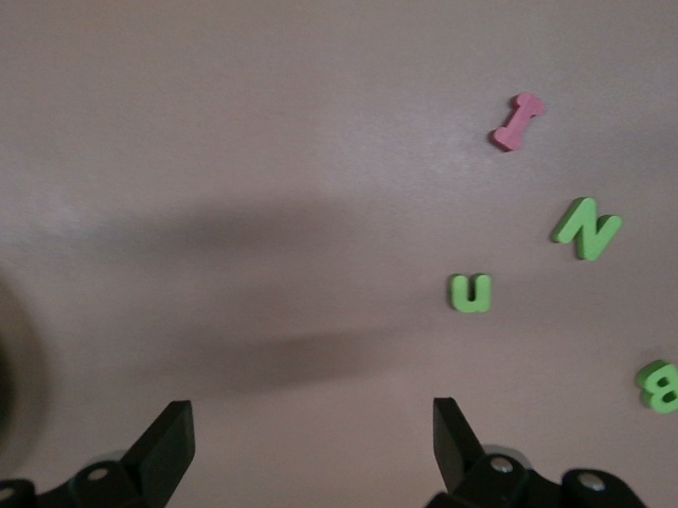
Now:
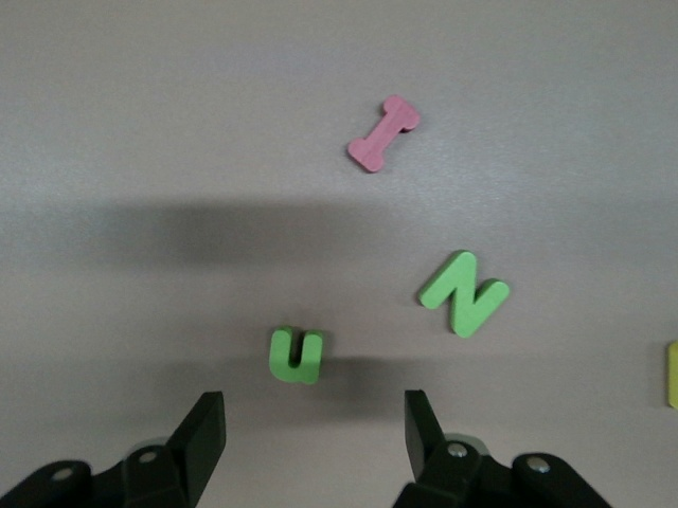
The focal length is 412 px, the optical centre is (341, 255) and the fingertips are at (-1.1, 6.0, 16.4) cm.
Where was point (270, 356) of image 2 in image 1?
[452, 295]
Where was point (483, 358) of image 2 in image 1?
[606, 273]
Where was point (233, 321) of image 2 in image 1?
[420, 275]
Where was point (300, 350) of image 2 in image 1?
[475, 287]
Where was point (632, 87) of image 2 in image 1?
out of view
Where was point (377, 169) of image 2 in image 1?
[516, 148]
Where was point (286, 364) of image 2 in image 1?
[465, 299]
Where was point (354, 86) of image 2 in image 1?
[490, 89]
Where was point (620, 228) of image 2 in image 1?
out of view
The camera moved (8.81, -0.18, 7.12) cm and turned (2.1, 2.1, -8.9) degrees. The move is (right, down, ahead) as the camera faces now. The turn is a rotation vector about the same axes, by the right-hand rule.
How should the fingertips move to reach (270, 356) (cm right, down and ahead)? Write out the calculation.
Same point in image 1: (452, 295)
Lens distortion: small
With the camera's turn undone = (452, 295) rotated by (-2.1, -2.1, 8.9) degrees = (428, 325)
Parallax in x = 428 − 270 = 158 px
Pixels from centre = 428 − 341 = 87 px
Depth = (focal length × move right − pixels from centre × move ahead) / parallax = (412 × 8.81 − 87 × 7.12) / 158 = (3629.72 − 619.44) / 158 = 3010.28 / 158 = 19.1 cm
Right of the camera = (x − centre x) × depth / focal length = (270 − 341) × 19.1 / 412 = -3.3 cm
Down from the camera = (y − centre y) × depth / focal length = (356 − 255) × 19.1 / 412 = 4.7 cm
From the fingertips = (right, down, depth) − fingertips = (-3.3, 4.7, 19.1) − (-1.1, 6.0, 16.4) = (-2.2, -1.3, 2.7) cm
Between the fingers? no
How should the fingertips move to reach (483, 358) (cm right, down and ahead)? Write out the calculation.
Same point in image 1: (606, 273)
Lens distortion: small
With the camera's turn undone = (606, 273) rotated by (-2.1, -2.1, 8.9) degrees = (579, 326)
Parallax in x = 579 − 483 = 96 px
Pixels from centre = 579 − 341 = 238 px
Depth = (focal length × move right − pixels from centre × move ahead) / parallax = (412 × 8.81 − 238 × 7.12) / 96 = (3629.72 − 1694.56) / 96 = 1935.16 / 96 = 20.2 cm
Right of the camera = (x − centre x) × depth / focal length = (483 − 341) × 20.2 / 412 = 7.0 cm
Down from the camera = (y − centre y) × depth / focal length = (358 − 255) × 20.2 / 412 = 5.0 cm
From the fingertips = (right, down, depth) − fingertips = (7.0, 5.0, 20.2) − (-1.1, 6.0, 16.4) = (8.1, -1.0, 3.8) cm
Between the fingers? no
